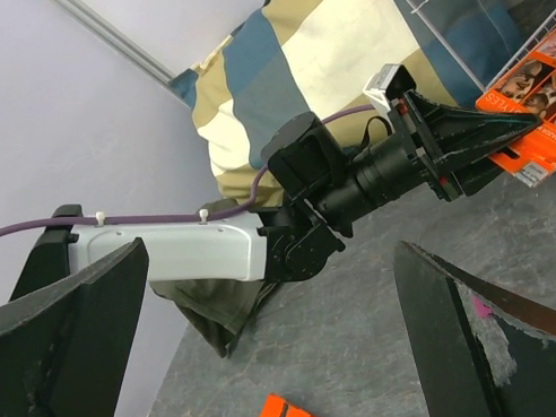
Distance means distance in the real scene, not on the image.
Q1. Can you measure the spot at column 130, row 188 to the spot at column 274, row 25? Round it. Reply in plain English.
A1. Somewhere around 48 centimetres.

Q2. How far back from the lens is the spot at column 285, row 89? Round it. Reply in plain English.
A2. I'd say 70 centimetres.

Q3. Which of the spot at column 130, row 188 or the spot at column 274, row 25 is the shorter distance from the camera? Reply in plain English.
A3. Going with the spot at column 274, row 25.

Q4. what's the real distance the spot at column 285, row 89 to the spot at column 174, row 153
Round it. Reply in plain English.
A4. Approximately 42 centimetres.

Q5. distance from camera to the spot at column 539, row 250? Round it. Reply in plain English.
A5. Maybe 40 centimetres.

Q6. From where this photo was taken, how far away is the spot at column 174, row 153? Round it. Reply in plain English.
A6. 103 centimetres from the camera.

Q7. Which one's nearer, the spot at column 259, row 266 or the spot at column 7, row 348? Reply in plain English.
A7. the spot at column 7, row 348

